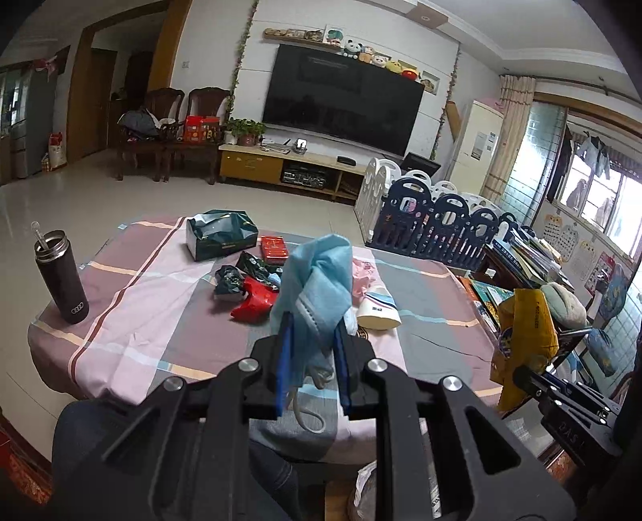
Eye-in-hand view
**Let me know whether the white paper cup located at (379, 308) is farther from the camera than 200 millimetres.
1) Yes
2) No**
1) Yes

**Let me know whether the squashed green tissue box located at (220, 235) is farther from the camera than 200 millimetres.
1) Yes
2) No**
1) Yes

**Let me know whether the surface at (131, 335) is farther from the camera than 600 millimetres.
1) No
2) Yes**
1) No

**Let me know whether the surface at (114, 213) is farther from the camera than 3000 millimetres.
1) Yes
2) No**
2) No

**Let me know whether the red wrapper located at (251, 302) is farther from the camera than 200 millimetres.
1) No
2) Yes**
2) Yes

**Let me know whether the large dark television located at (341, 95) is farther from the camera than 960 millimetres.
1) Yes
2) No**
1) Yes

